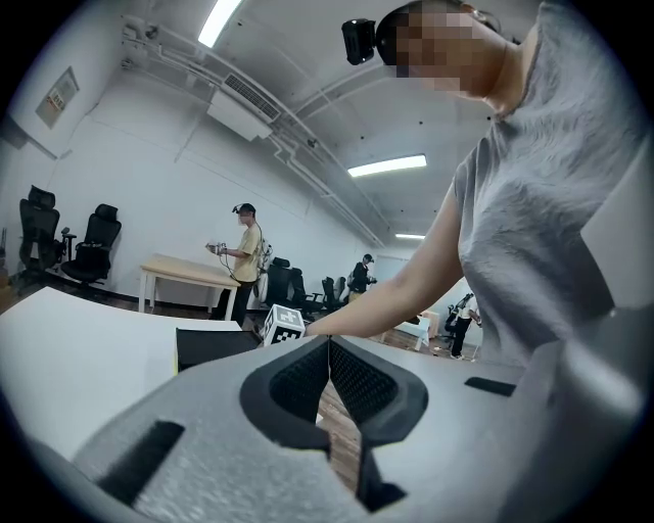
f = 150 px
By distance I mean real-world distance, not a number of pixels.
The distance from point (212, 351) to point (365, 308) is forty-one centimetres.
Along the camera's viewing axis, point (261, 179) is two hundred forty-six centimetres out.
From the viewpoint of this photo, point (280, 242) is three hundred one centimetres away.
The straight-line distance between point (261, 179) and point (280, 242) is one hundred twenty-six centimetres.
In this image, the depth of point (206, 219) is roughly one hundred ninety-two centimetres.
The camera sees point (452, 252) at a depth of twenty-one centimetres.
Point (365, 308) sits twenty-eight centimetres from the camera.
